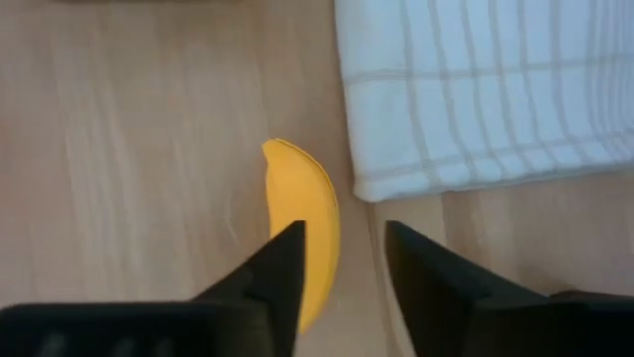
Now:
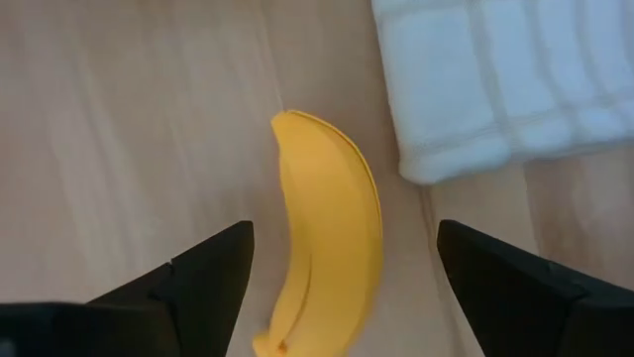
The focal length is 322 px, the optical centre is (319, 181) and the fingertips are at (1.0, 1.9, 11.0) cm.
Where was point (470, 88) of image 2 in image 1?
[404, 137]
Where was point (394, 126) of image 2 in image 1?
[352, 158]
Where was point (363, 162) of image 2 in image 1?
[329, 183]
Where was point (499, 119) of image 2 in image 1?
[423, 160]
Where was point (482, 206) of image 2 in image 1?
[411, 220]
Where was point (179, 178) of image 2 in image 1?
[177, 183]
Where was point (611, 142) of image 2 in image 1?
[498, 183]
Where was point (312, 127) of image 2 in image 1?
[295, 154]
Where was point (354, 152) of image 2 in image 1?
[323, 176]
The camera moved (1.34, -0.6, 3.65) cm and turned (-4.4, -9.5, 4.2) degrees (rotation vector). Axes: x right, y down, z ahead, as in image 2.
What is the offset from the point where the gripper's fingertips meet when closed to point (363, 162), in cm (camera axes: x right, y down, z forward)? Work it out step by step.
In image 1: (329, 183)
Lens distortion: small
With the camera's turn undone = (329, 183) rotated by (4.4, 9.5, -4.2) degrees = (382, 155)
Parallax in x = 382 - 363 = 19 px
Pixels from centre = 382 - 319 = 63 px
Depth = (focal length * move right - pixels from centre * move ahead) / parallax = (322 * 1.34 - 63 * 3.65) / 19 = (431.48 - 229.95) / 19 = 201.53 / 19 = 10.6 cm
Right of the camera = (x - centre x) * depth / focal length = (363 - 319) * 10.6 / 322 = 1.4 cm
Down from the camera = (y - centre y) * depth / focal length = (162 - 181) * 10.6 / 322 = -0.6 cm
From the fingertips = (right, down, depth) - fingertips = (1.4, -0.6, 10.6) - (1.0, 1.9, 11.0) = (0.4, -2.5, -0.4) cm
Would the fingertips close on that exact spot? no
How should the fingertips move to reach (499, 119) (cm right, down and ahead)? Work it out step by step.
In image 1: (423, 160)
Lens distortion: small
With the camera's turn undone = (423, 160) rotated by (4.4, 9.5, -4.2) degrees = (484, 122)
Parallax in x = 484 - 499 = -15 px
Pixels from centre = 484 - 319 = 165 px
Depth = (focal length * move right - pixels from centre * move ahead) / parallax = (322 * 1.34 - 165 * 3.65) / (-15) = (431.48 - 602.25) / (-15) = -170.77 / (-15) = 11.4 cm
Right of the camera = (x - centre x) * depth / focal length = (499 - 319) * 11.4 / 322 = 6.4 cm
Down from the camera = (y - centre y) * depth / focal length = (119 - 181) * 11.4 / 322 = -2.2 cm
From the fingertips = (right, down, depth) - fingertips = (6.4, -2.2, 11.4) - (1.0, 1.9, 11.0) = (5.4, -4.1, 0.4) cm
Would the fingertips close on that exact spot? no
